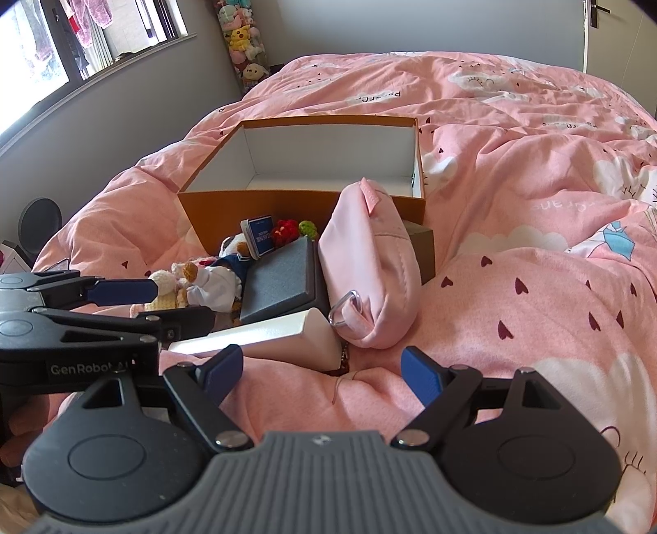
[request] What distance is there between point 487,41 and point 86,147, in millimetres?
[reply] 2448
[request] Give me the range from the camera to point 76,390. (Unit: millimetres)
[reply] 80
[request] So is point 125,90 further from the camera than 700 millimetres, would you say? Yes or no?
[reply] yes
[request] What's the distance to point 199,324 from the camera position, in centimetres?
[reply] 16.8
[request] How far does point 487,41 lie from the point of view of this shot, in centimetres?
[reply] 136.4
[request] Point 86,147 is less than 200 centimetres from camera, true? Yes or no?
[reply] yes
